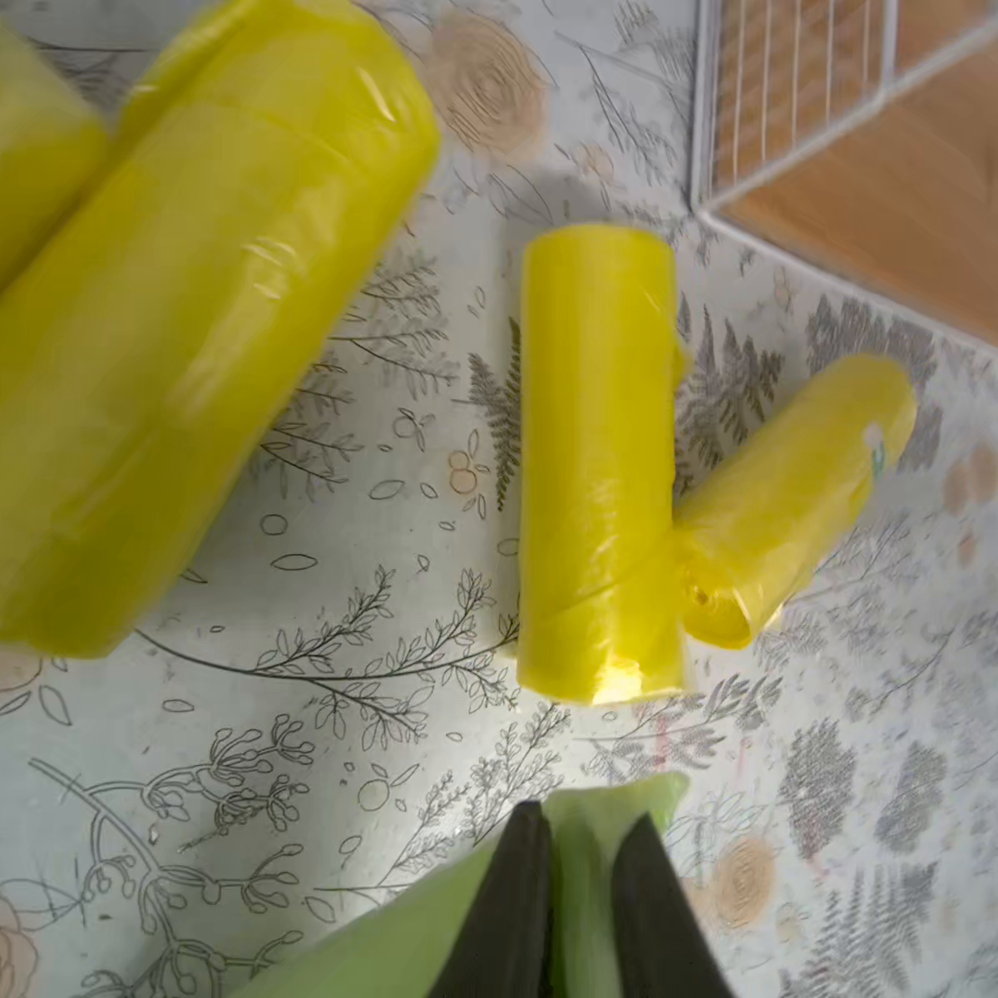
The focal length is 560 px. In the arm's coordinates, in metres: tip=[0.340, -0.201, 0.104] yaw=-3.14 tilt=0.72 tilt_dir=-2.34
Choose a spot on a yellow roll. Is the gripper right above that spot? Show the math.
Yellow roll: at (36, 493)
Spot straight below the gripper: (409, 680)
Error right in the picture ~ -0.079 m
Error up in the picture ~ 0.052 m
Picture right, in the arm's axes = (cos(yaw), sin(yaw)) = (cos(-3.14), sin(-3.14)) = (-1.000, -0.002)
Picture up, in the arm's axes = (-sin(yaw), cos(yaw)) = (0.002, -1.000)
Move = error right * picture right + error up * picture up = -0.079 * (-1.000, -0.002) + 0.052 * (0.002, -1.000) = (0.079, -0.052) m
Goal = tip + move = (0.340, -0.201) + (0.079, -0.052) = (0.419, -0.253) m
Distance to move = sqrt(0.079**2 + (-0.052)**2) = 0.095 m
Lined up (within 0.02 m)? 0.095 >= 0.02, so no
